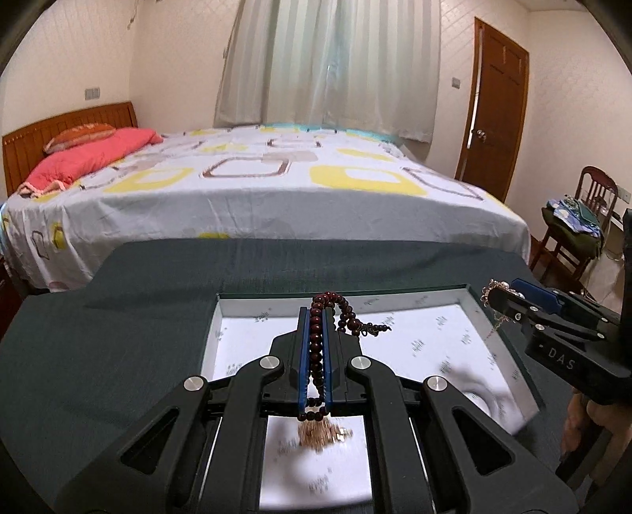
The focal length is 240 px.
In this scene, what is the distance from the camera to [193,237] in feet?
1.46

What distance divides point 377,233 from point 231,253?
0.915 ft

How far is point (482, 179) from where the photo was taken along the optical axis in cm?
189.0

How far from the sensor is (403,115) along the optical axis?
1.53 m

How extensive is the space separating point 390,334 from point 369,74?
177.8cm

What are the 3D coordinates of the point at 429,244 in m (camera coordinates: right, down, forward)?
(0.234, -0.024, 0.465)

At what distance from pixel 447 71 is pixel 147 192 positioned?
86.93 inches

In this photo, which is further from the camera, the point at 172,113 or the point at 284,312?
the point at 172,113

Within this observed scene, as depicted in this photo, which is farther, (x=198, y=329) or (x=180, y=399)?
(x=198, y=329)

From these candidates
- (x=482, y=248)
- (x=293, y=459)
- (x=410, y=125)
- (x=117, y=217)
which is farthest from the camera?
(x=410, y=125)

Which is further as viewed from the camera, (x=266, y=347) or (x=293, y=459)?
(x=266, y=347)

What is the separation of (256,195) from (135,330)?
12.49 inches

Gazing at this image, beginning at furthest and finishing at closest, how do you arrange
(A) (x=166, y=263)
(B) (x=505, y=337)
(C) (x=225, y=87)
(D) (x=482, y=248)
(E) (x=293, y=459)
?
(C) (x=225, y=87), (D) (x=482, y=248), (A) (x=166, y=263), (B) (x=505, y=337), (E) (x=293, y=459)

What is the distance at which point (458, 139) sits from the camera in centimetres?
171.3

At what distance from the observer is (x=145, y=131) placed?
104.8 cm

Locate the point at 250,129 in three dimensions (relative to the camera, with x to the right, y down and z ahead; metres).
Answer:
(-0.445, -0.844, 1.437)

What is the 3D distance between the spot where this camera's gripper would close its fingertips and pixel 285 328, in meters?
0.14

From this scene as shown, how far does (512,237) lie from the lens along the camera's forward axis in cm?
50.9

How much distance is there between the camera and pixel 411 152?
1.77m

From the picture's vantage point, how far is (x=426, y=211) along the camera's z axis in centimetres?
46.8

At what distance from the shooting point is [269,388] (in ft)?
0.22

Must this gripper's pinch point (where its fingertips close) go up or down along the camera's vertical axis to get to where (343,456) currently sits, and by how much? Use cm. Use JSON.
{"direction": "down", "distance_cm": 12.8}

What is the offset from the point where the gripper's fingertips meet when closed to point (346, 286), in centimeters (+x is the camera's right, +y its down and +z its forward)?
(4.3, 0.9, 21.8)

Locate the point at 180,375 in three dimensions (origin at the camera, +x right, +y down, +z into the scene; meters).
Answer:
(-0.135, 0.119, 0.194)

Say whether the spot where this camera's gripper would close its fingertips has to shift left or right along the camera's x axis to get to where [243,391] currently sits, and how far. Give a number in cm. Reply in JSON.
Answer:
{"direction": "left", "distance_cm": 2.1}

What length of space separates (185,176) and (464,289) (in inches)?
24.78

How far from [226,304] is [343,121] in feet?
5.51
